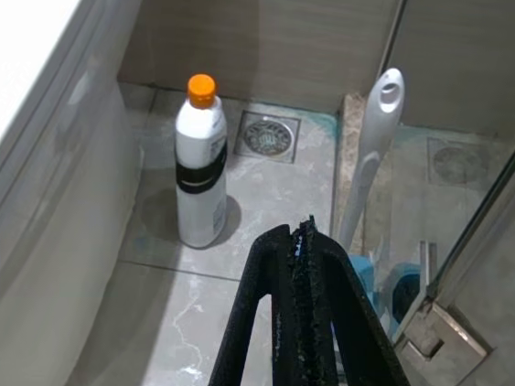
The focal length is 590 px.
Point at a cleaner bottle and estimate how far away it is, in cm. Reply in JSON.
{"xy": [200, 165], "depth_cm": 70.0}
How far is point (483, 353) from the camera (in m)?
0.422
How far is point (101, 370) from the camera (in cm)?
74.3
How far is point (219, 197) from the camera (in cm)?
77.0
